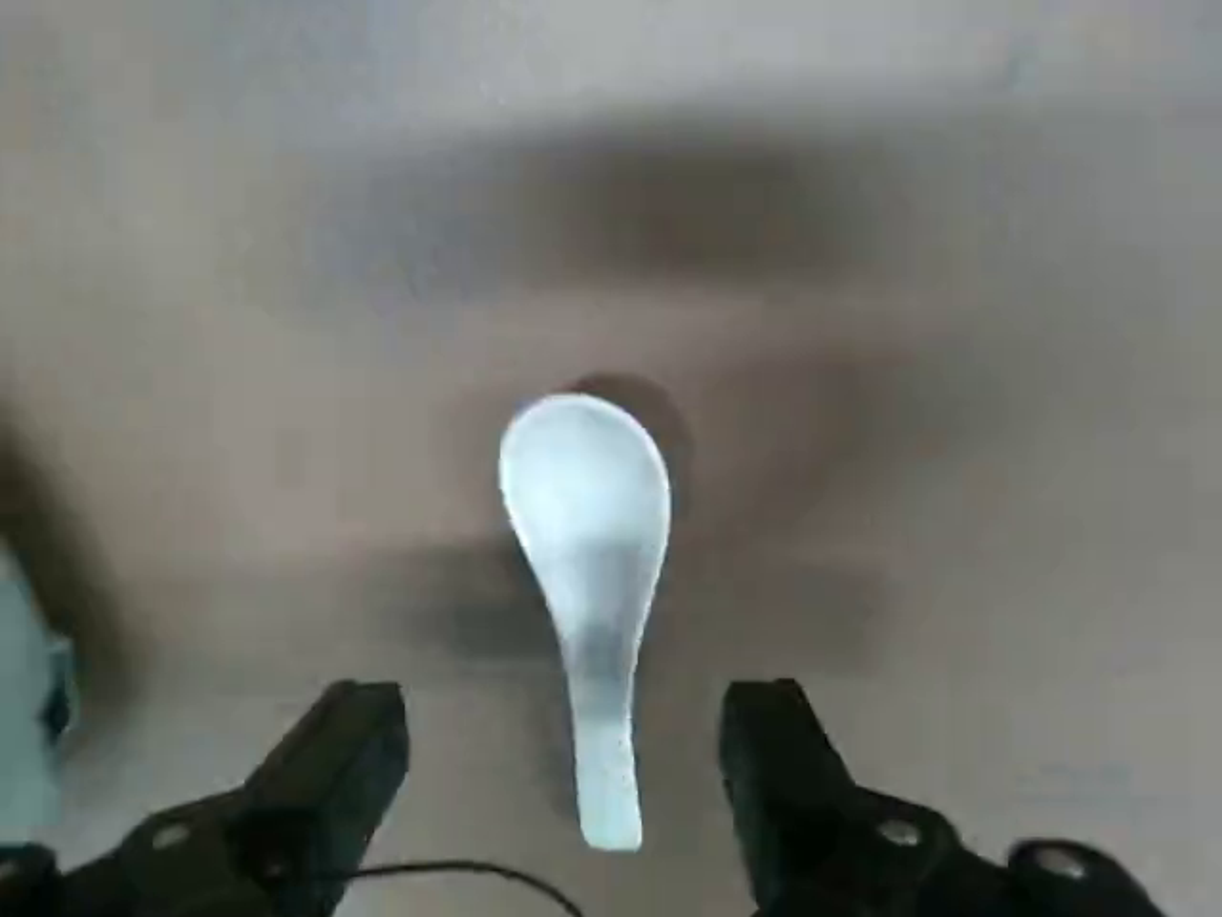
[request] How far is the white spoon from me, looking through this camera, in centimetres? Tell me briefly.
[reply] Somewhere near 16.2 centimetres.
